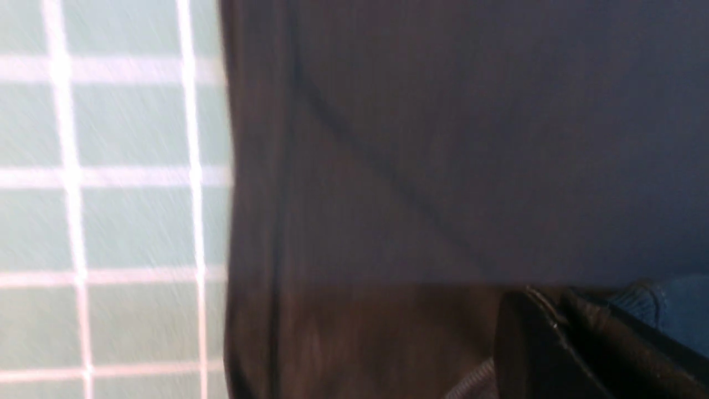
Give the depth of the surface at x=375, y=221 relative to the camera. In cm, please. A rough figure will do. Format: JSON
=> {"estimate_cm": 23}
Measure the surface at x=196, y=31 to the surface at x=36, y=242, straight line. In cm, please. A rough figure will do. Format: JSON
=> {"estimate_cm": 11}
depth of the surface at x=36, y=242
In cm, please. A rough figure will do. Format: JSON
=> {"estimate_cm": 22}
Straight-line distance, the surface at x=19, y=318 to the surface at x=169, y=119? In cm, please. A rough figure will do. Format: JSON
=> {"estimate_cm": 11}
What's the distance to the surface at x=334, y=369 from the camera position? In cm, please. A rough figure will do. Format: JSON
=> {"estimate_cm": 24}
How far off is the surface at x=110, y=130 from whoever took this picture? In cm, please. A rough figure will do. Format: JSON
=> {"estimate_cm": 21}
